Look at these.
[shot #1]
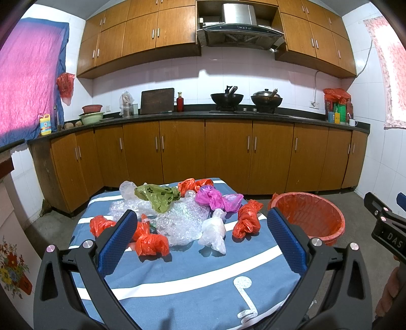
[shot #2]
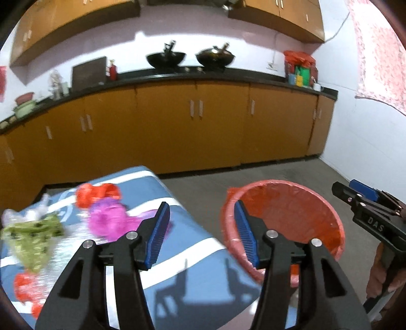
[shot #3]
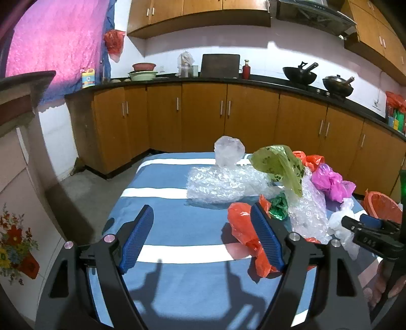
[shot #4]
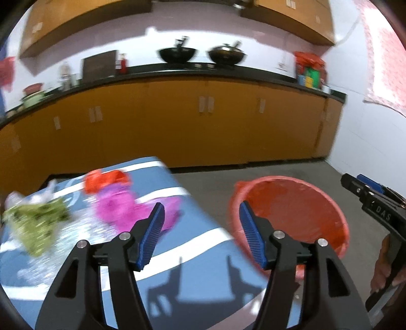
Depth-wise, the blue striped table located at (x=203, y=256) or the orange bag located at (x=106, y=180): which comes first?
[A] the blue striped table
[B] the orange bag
A
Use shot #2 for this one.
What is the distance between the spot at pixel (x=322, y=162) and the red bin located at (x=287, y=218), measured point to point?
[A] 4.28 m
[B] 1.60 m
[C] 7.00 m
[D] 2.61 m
B
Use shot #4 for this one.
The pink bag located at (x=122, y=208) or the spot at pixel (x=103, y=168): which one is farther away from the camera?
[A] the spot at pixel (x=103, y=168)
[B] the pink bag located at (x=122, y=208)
A
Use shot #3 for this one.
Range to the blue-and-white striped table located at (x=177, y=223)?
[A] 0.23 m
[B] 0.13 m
A
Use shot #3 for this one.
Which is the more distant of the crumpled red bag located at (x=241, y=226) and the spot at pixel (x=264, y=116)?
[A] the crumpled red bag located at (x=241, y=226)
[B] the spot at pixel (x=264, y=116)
B
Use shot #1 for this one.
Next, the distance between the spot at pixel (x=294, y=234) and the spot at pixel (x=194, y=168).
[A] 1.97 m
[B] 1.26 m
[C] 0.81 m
B
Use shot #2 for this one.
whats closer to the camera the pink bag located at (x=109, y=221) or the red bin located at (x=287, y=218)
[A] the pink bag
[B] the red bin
A
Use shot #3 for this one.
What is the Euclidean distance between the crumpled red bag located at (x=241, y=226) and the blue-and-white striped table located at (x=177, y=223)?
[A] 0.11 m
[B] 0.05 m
A
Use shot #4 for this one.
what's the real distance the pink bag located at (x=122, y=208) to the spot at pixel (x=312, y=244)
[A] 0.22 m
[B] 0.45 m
A
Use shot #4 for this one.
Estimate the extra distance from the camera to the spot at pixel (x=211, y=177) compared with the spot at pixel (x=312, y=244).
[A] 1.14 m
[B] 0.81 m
A
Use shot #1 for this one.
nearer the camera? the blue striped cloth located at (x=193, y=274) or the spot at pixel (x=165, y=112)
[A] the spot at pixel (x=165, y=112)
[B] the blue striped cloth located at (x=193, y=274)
B
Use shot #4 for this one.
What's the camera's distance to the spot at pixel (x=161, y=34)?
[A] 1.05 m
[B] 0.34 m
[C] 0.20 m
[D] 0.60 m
A
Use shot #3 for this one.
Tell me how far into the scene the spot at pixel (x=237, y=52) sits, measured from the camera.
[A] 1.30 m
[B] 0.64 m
A
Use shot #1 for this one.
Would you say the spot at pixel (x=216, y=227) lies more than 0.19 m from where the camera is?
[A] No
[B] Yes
B
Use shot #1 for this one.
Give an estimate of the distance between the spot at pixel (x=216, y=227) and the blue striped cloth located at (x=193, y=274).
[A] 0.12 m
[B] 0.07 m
A
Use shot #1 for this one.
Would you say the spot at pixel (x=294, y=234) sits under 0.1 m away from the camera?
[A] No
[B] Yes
B
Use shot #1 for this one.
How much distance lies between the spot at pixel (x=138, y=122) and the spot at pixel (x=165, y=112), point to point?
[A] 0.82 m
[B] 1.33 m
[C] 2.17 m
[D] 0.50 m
D
